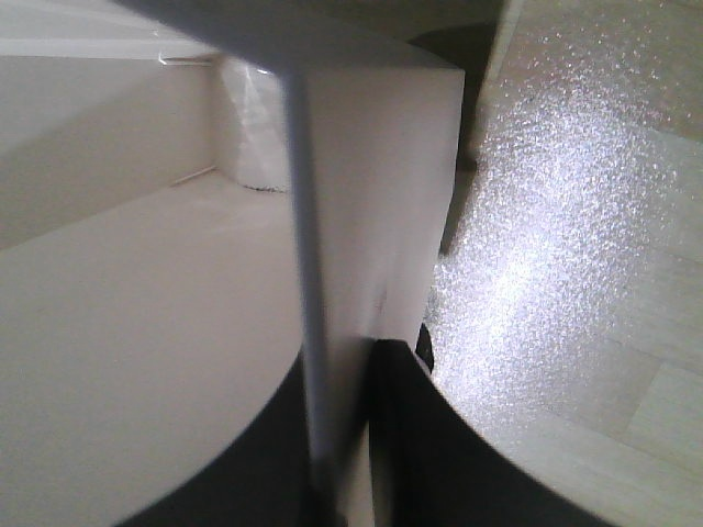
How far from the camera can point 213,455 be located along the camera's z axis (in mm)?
195

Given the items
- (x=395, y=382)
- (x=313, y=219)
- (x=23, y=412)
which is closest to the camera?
(x=313, y=219)

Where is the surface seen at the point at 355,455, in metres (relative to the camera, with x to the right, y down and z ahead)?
(0.000, 0.046, 0.120)

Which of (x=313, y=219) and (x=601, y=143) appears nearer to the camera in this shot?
(x=313, y=219)

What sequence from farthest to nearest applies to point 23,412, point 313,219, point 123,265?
point 123,265, point 23,412, point 313,219

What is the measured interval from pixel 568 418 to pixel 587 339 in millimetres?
114

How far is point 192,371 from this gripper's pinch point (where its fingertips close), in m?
0.16

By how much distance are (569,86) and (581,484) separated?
0.52 meters

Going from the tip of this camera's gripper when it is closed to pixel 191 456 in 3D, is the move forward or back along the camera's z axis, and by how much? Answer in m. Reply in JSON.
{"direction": "forward", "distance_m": 0.069}

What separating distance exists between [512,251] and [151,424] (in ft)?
1.81

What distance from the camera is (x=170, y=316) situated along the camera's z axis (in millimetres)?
297

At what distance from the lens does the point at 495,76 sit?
653mm

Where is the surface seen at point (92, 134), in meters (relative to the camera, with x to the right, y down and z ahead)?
(-0.189, -0.081, 0.396)

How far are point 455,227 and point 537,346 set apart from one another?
188mm

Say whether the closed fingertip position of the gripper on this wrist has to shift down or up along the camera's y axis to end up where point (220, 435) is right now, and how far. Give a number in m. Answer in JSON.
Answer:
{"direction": "down", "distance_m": 0.039}

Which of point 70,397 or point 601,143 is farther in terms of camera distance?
point 601,143

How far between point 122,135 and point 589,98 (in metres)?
0.50

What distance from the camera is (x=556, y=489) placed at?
27.59 inches

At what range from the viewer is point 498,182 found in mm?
678

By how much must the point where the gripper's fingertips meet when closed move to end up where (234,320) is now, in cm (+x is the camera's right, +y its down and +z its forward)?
(-6.4, 1.0, 17.1)

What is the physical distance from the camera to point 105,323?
0.28 m

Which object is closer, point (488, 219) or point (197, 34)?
point (197, 34)

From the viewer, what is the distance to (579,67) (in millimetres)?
625

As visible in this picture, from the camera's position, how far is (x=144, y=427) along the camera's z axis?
0.722 feet

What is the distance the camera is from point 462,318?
729 mm

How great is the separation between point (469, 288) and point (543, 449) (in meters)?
0.24

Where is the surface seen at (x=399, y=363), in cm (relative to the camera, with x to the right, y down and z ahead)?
(0.9, 2.3, 10.5)
